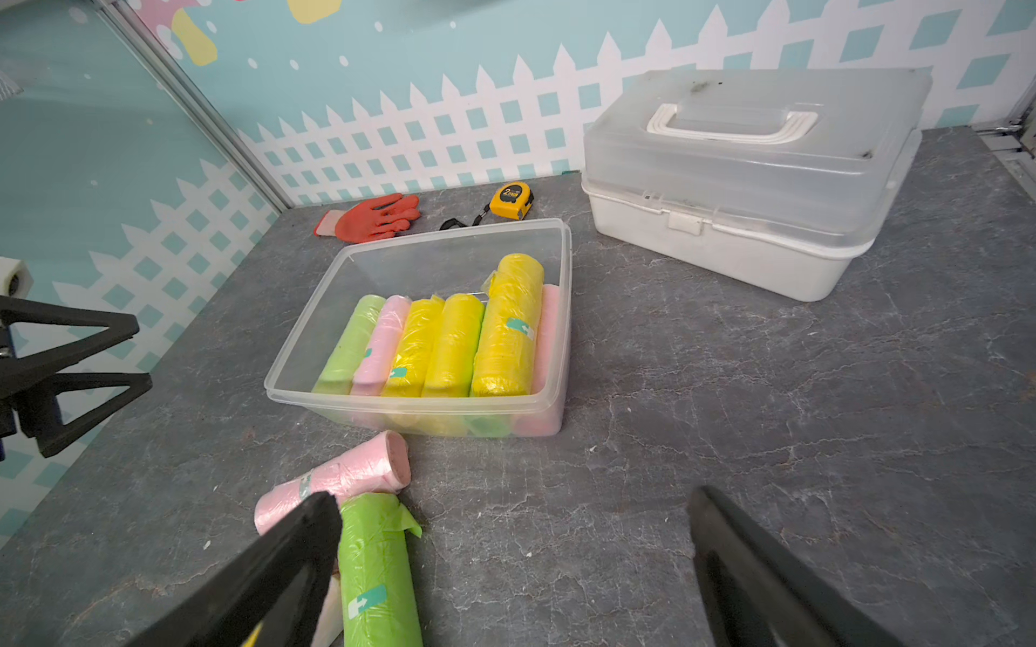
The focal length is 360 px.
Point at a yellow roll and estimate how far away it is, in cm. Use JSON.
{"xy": [505, 358], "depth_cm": 29.4}
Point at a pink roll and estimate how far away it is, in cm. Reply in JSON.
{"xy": [372, 468], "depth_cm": 32.7}
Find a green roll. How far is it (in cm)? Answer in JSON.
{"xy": [379, 605], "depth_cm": 26.1}
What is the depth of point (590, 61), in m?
0.500
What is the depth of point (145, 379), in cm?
35.1
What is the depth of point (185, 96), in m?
0.672
